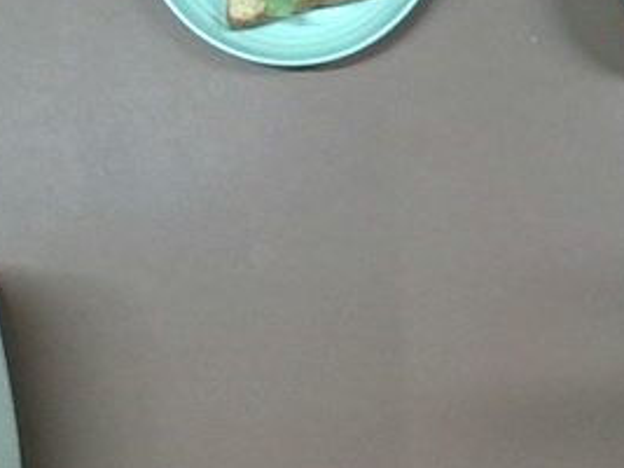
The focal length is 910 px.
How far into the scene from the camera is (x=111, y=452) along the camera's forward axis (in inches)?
25.02

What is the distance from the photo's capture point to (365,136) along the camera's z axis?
2.000 ft

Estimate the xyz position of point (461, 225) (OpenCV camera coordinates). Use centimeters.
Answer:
(10.0, -0.5, 60.7)

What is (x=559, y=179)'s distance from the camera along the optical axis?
0.60 metres

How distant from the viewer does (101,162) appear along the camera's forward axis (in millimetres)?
624

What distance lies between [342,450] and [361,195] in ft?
0.58

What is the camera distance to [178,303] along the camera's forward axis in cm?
62.6

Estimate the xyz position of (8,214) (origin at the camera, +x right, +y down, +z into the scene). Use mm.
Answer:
(-208, -12, 631)

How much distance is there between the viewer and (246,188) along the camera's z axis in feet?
2.03

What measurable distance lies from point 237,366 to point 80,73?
22.3 centimetres

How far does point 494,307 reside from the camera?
0.61 m

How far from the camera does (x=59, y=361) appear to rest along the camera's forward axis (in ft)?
2.08

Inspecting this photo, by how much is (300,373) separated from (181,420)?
0.298ft

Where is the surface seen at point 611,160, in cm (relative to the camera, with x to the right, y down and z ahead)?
(19.8, -4.8, 59.7)

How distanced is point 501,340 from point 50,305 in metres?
0.31

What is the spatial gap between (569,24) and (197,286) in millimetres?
301

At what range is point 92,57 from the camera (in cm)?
62.1

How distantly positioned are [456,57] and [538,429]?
0.26m
